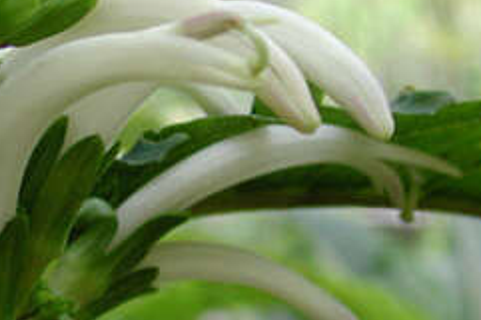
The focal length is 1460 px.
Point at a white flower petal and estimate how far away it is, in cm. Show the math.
Location: (262, 163)
Opposite edges: (118, 211), (454, 167)
Size in the image = sqrt((454 - 118)^2 + (211 - 167)^2) = 339 px
Real size ≈ 6.0 cm
Distance from the camera = focal length * real size / size in the image = 1460 * 6.0 / 339 = 25.8 cm
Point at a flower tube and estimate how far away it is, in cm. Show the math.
Location: (266, 19)
Opposite edges: (98, 3), (382, 91)
Size in the image = sqrt((382 - 98)^2 + (91 - 3)^2) = 297 px
Real size ≈ 4.6 cm
Distance from the camera = focal length * real size / size in the image = 1460 * 4.6 / 297 = 22.6 cm
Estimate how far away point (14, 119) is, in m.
0.222
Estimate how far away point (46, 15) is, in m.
0.223
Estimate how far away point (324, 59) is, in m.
0.226
